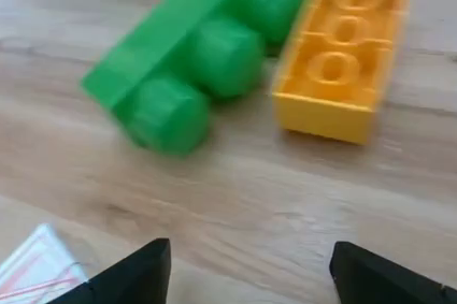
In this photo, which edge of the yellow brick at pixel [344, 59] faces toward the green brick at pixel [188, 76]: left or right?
left
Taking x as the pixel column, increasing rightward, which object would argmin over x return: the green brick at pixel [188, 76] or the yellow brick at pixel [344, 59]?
the green brick
